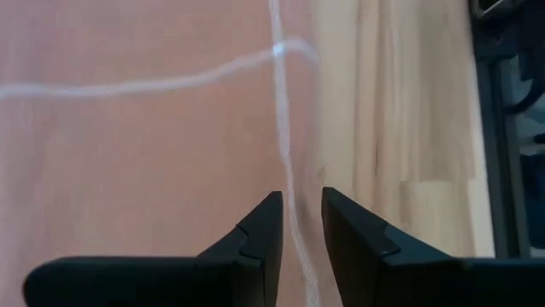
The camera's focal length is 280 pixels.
The camera is separated from the surface at [190, 23] by 18.2 centimeters.
In this image, the depth of the surface at [498, 212] is roughly 16.5 centimeters.
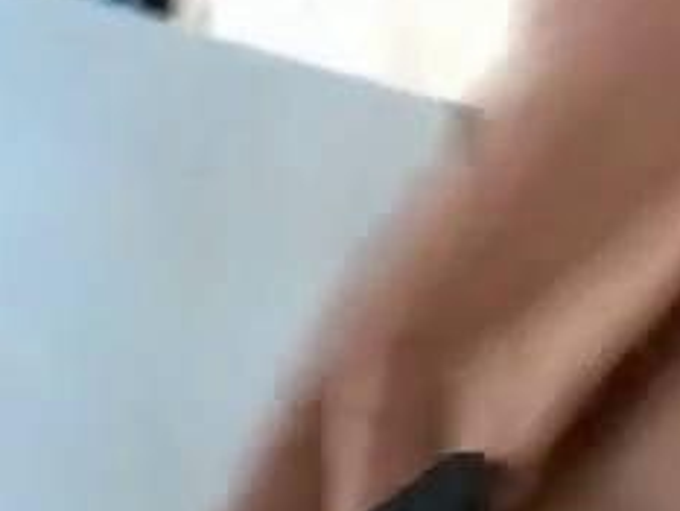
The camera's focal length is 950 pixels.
The camera is separated from the surface at [410, 54] by 31.1 centimeters.
In this image, the depth of the surface at [249, 156] is roughly 24.9 centimeters.
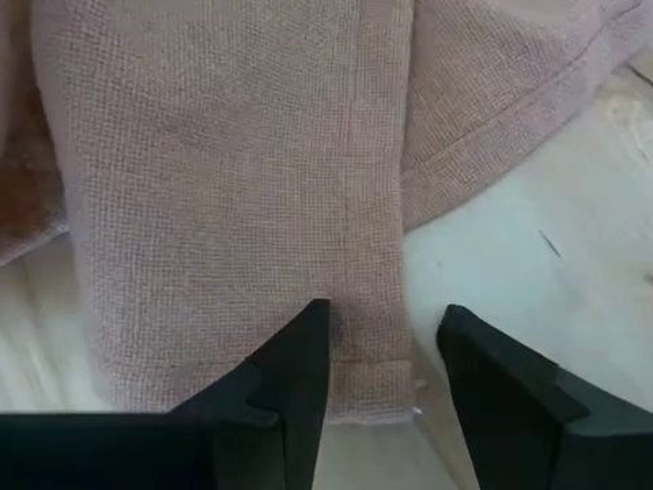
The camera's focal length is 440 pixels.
The camera is separated from the surface at [362, 368] by 10.5 centimeters.
In this image, the depth of the surface at [353, 177] is roughly 11.3 centimeters.
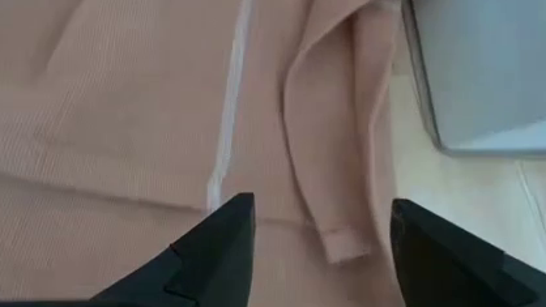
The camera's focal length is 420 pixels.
The camera is separated from the surface at [3, 158] by 15.7 centimeters.
In this image, the depth of the surface at [205, 80] is roughly 20.1 centimeters.
